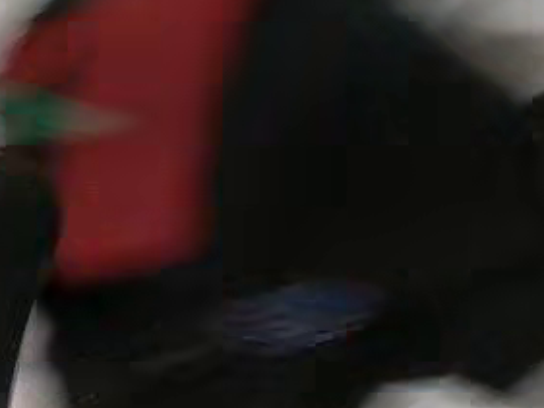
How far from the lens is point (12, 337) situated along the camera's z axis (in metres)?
0.085

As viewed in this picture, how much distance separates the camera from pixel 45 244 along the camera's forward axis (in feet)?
0.328

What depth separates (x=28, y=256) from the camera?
9.1cm

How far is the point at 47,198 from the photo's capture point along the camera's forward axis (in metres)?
0.100
